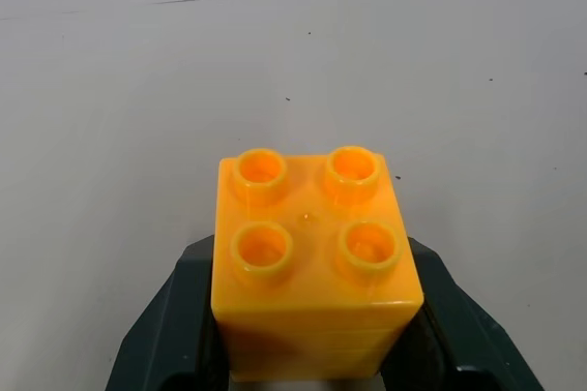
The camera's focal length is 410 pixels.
Prompt: Width across the yellow-orange cube, please.
Response: Roughly 3.2 centimeters

Prompt: how long is the yellow-orange cube actually, not in the image
Response: Roughly 4.6 centimeters

